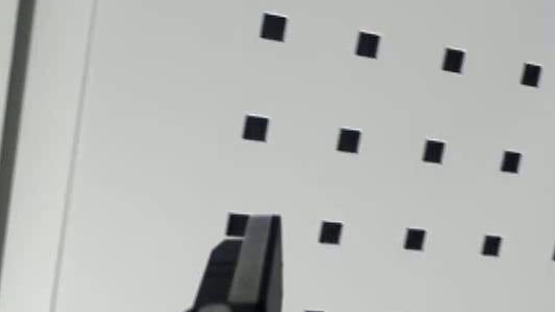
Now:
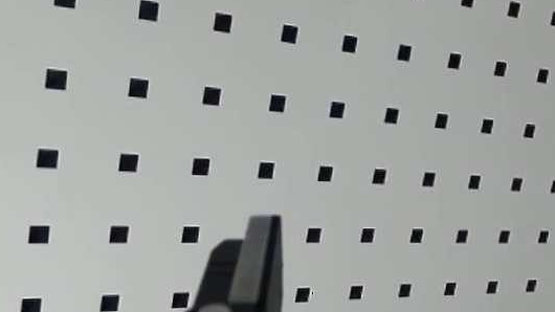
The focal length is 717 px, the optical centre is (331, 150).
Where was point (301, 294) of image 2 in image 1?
out of view
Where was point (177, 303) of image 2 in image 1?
out of view
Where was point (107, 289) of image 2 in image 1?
out of view
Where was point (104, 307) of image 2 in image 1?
out of view
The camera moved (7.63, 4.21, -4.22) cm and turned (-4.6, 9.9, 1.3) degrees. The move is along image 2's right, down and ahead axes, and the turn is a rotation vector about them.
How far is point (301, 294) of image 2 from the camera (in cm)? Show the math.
In image 1: out of view, so can't triangulate
Depth by eye: about 42.3 cm
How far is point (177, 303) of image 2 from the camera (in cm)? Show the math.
In image 1: out of view, so can't triangulate
Depth by eye: about 38.7 cm
